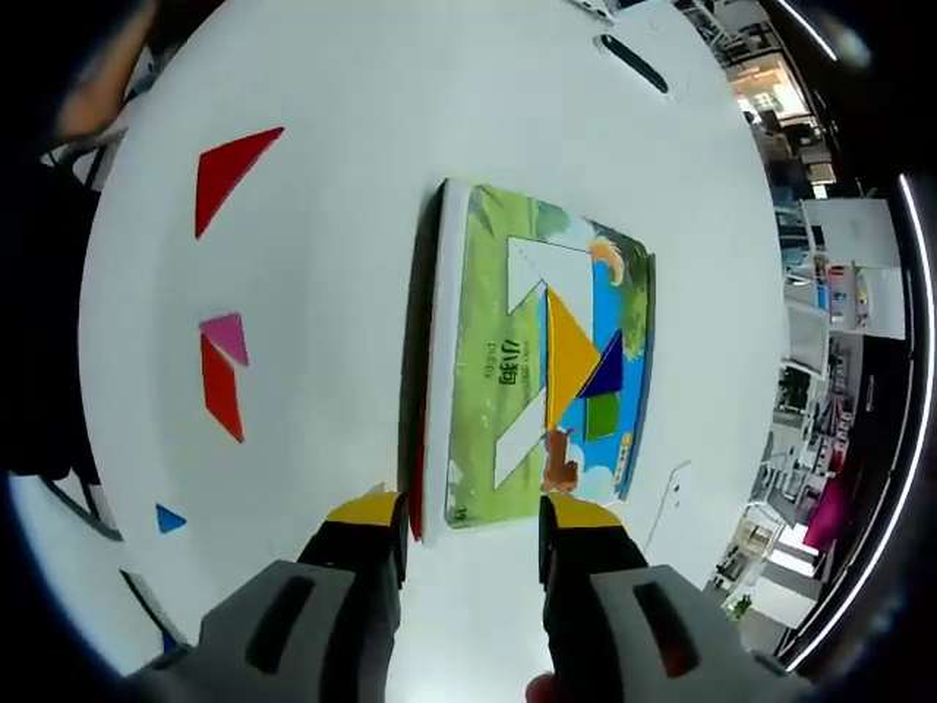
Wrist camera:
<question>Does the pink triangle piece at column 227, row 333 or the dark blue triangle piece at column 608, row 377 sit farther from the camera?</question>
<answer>The dark blue triangle piece, I'd say.</answer>
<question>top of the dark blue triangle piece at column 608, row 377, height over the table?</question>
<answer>It reaches 2.5 centimetres.</answer>
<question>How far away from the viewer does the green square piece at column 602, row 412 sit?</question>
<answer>The camera is 19.8 centimetres from the green square piece at column 602, row 412.</answer>
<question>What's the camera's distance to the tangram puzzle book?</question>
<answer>It's 17.4 centimetres away.</answer>
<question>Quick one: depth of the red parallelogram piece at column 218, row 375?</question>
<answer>I'd estimate 13.0 centimetres.</answer>
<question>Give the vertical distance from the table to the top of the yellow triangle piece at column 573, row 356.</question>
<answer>Its top is 2.4 centimetres up.</answer>
